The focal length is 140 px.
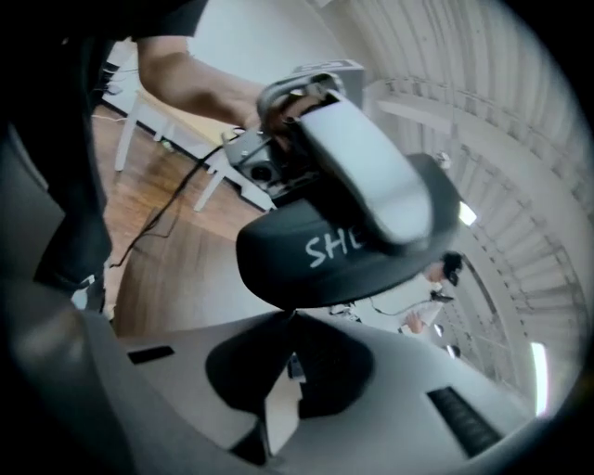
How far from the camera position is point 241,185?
228.1 centimetres

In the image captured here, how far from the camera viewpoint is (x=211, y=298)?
1.050ft

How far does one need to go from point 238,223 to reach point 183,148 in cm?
138.2

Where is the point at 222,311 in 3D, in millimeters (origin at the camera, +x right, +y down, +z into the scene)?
(-202, 209, 324)

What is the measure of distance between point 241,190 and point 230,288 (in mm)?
2295

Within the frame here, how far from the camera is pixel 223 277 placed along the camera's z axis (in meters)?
0.389

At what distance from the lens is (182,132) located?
1293mm

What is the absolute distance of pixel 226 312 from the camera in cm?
33.2

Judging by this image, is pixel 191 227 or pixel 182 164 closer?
pixel 191 227

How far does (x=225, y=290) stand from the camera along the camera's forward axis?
372 mm

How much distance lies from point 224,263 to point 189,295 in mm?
159

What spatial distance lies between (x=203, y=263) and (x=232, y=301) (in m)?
0.138

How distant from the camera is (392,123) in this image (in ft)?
6.132

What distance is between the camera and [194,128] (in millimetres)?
741

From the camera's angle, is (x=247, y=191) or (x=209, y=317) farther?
(x=247, y=191)

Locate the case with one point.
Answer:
[343,260]

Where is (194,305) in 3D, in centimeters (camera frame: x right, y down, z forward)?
(-24.8, 17.3, 27.2)

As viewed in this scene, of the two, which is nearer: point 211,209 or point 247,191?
point 211,209
